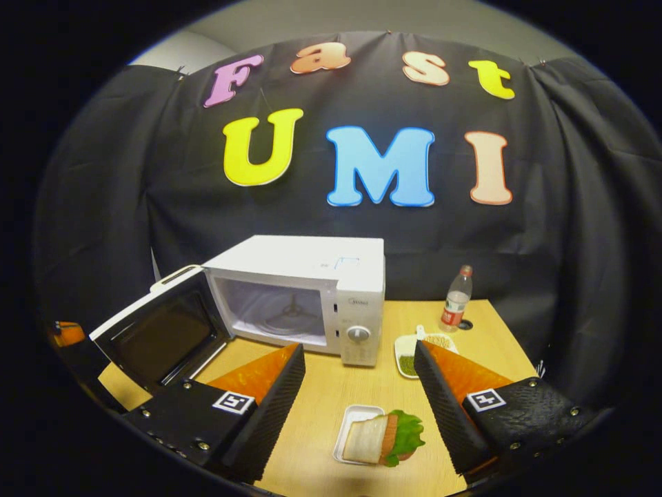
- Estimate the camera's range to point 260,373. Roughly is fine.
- About 10 centimeters.
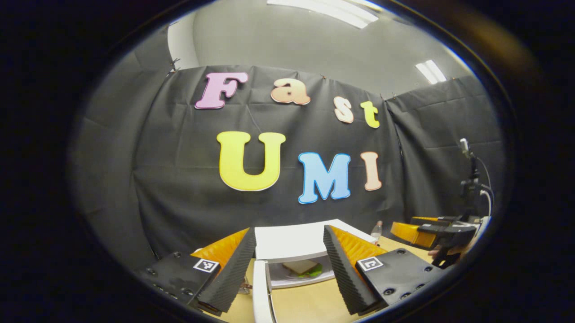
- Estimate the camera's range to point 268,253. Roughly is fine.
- About 36 centimeters.
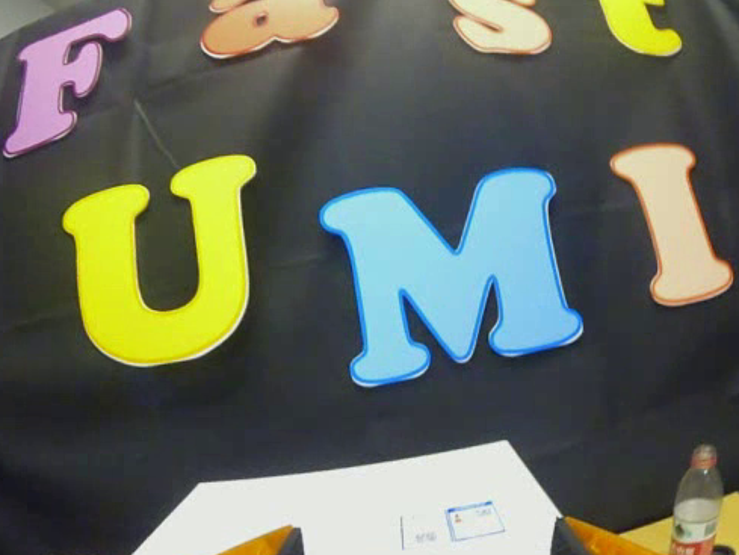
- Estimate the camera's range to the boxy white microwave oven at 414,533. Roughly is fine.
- About 35 centimeters.
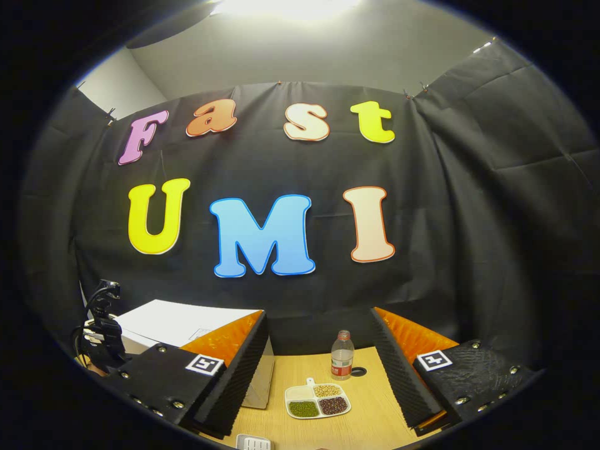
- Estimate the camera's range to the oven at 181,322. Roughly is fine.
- About 38 centimeters.
